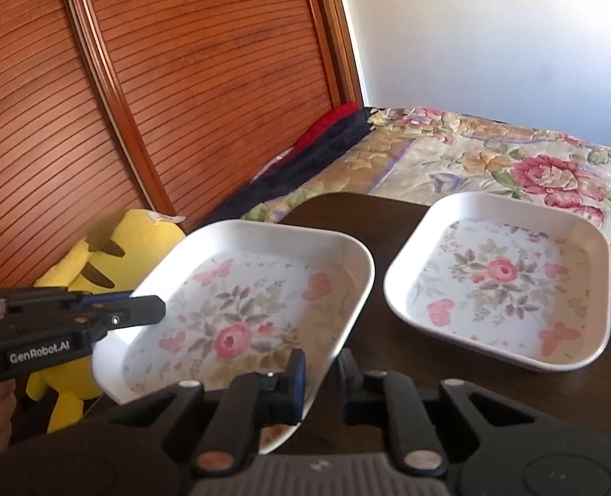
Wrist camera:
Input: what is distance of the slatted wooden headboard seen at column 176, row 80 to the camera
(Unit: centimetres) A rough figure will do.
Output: 69 centimetres
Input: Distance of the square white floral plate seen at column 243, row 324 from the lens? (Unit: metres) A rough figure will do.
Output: 0.19 metres
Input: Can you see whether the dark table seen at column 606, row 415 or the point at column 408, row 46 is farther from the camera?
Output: The point at column 408, row 46
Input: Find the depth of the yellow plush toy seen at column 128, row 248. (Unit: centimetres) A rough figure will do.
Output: 56 centimetres
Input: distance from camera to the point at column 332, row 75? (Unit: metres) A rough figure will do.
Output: 1.07 metres
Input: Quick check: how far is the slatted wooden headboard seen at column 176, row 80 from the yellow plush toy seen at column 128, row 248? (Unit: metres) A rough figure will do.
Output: 0.40 metres
